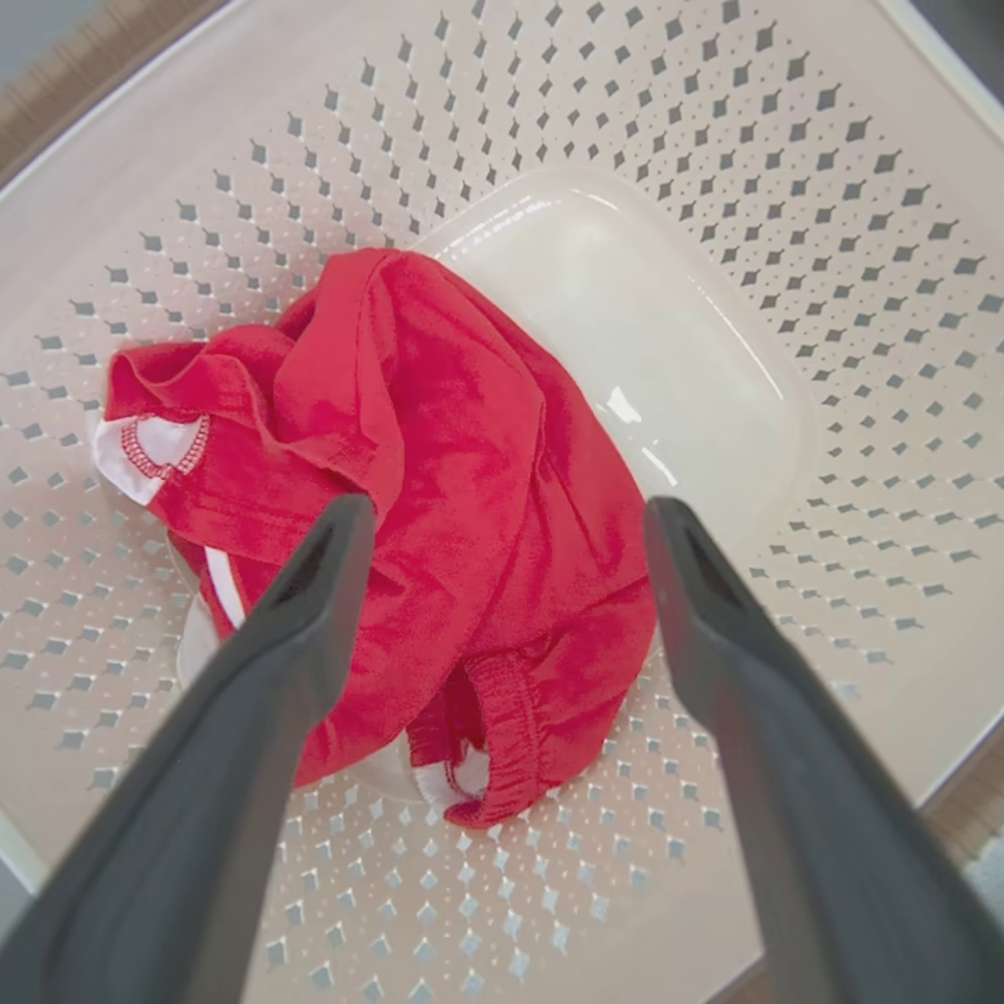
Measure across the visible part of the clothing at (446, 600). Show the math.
Physical span: about 17.3 cm
Opposite edges: (276, 327), (560, 783)
Apparent span = sqrt((560 - 276)^2 + (783 - 327)^2) = 537 px
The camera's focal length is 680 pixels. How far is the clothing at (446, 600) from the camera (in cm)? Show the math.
Distance from the camera = focal length * physical span / apparent span = 680 * 17.3 / 537 = 21.9 cm
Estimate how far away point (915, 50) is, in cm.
16.0
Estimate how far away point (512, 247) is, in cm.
27.9
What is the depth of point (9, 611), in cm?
17.3
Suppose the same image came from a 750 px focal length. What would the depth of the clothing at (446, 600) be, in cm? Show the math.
Distance from the camera = focal length * physical span / apparent span = 750 * 17.3 / 537 = 24.2 cm
